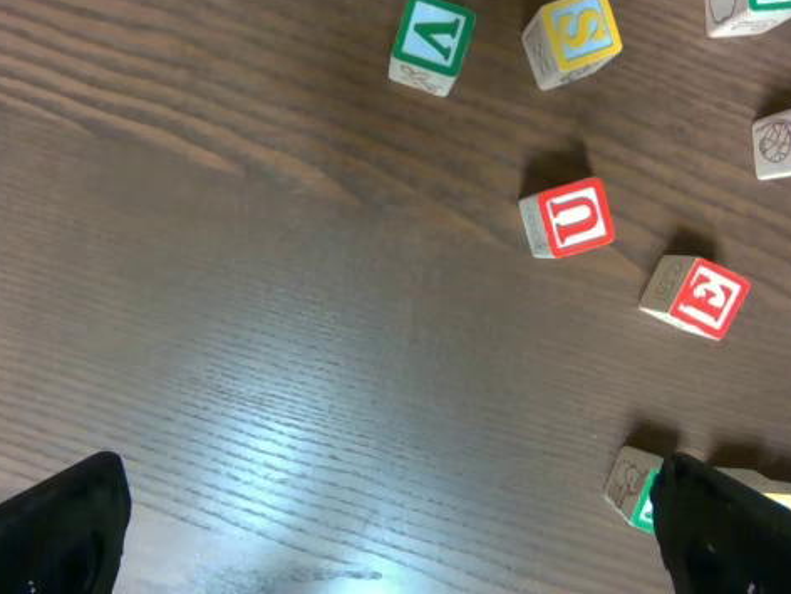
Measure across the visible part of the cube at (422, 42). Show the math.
True size: about 3.0 cm
Opposite edges: (398, 34), (465, 56)
Apparent size = sqrt((465 - 398)^2 + (56 - 34)^2) = 71 px
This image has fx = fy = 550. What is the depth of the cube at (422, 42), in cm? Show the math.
Distance from the camera = focal length * true size / apparent size = 550 * 3.0 / 71 = 23.2 cm
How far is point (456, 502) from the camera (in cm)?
28.2
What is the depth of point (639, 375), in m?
0.28
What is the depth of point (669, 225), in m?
0.27
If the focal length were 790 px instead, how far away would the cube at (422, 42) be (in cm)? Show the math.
Distance from the camera = focal length * true size / apparent size = 790 * 3.0 / 71 = 33.4 cm
